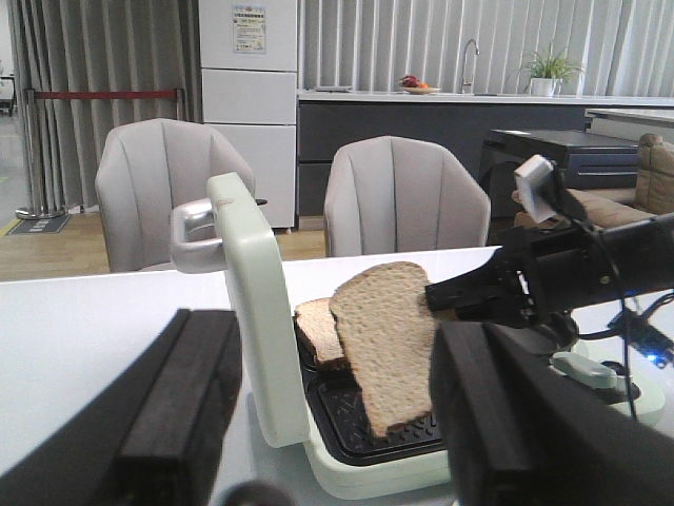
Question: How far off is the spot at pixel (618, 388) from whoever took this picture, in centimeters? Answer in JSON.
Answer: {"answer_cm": 49}

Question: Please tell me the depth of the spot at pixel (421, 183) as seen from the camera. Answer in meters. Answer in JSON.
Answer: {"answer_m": 1.49}

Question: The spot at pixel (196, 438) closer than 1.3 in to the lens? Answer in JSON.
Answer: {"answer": false}

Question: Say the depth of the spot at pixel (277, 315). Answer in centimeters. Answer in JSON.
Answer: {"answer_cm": 33}

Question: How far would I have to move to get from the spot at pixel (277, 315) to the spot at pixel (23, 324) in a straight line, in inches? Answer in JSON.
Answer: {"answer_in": 21}

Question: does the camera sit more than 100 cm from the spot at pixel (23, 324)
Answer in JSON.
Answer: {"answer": false}

